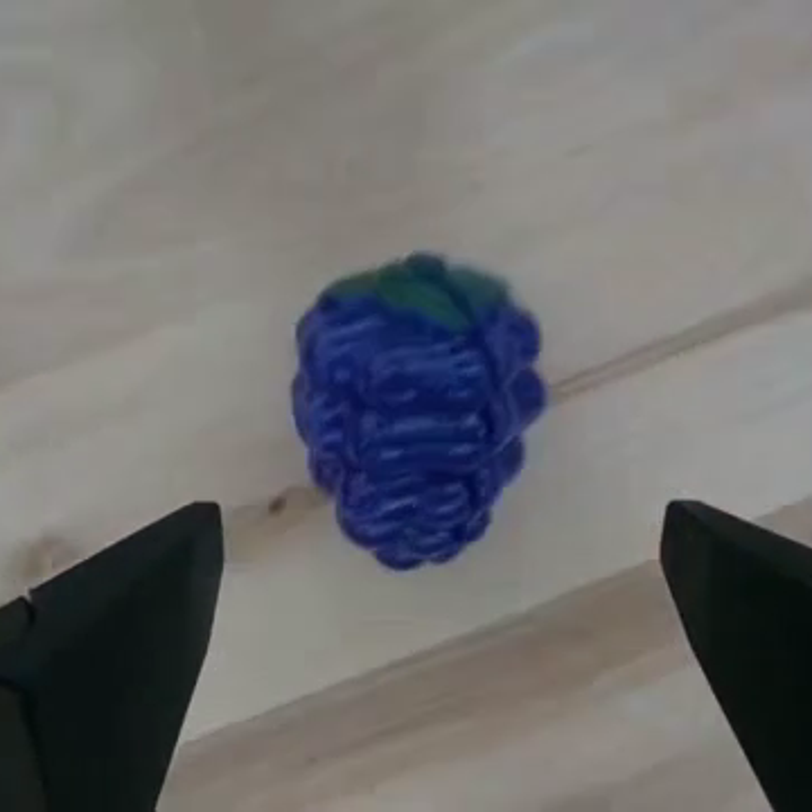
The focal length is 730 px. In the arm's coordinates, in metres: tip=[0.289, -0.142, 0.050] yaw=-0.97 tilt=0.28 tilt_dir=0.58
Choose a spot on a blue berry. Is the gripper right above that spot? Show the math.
Blue berry: pixel (420, 407)
Spot straight below the gripper: (437, 506)
Offset right in the picture ≈ -0.004 m
Offset up in the picture ≈ 0.019 m
Picture right, in the arm's axes = (cos(yaw), sin(yaw)) = (cos(-0.97), sin(-0.97)) = (0.565, -0.825)
Picture up, in the arm's axes = (-sin(yaw), cos(yaw)) = (0.825, 0.565)
Move = offset right * picture right + offset up * picture up = -0.004 * (0.565, -0.825) + 0.019 * (0.825, 0.565) = (0.013, 0.014) m
Target = tip + move = (0.289, -0.142) + (0.013, 0.014) = (0.302, -0.128) m
Length of the move = sqrt(0.013^2 + 0.014^2) = 0.019 m
Lined up (within 0.02 m)? 0.019 < 0.02, so yes
